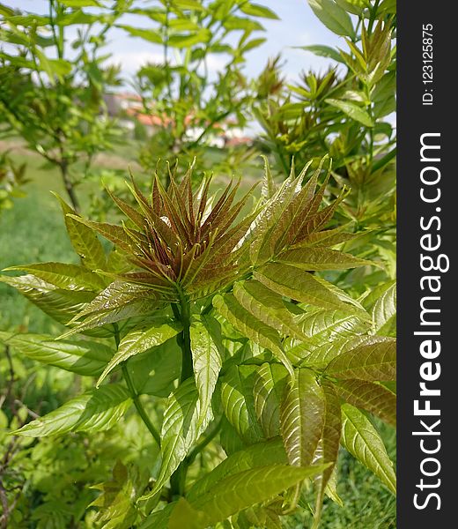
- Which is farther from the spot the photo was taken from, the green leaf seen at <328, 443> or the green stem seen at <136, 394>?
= green stem
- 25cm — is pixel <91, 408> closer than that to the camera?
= no
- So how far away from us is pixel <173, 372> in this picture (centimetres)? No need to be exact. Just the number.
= 61
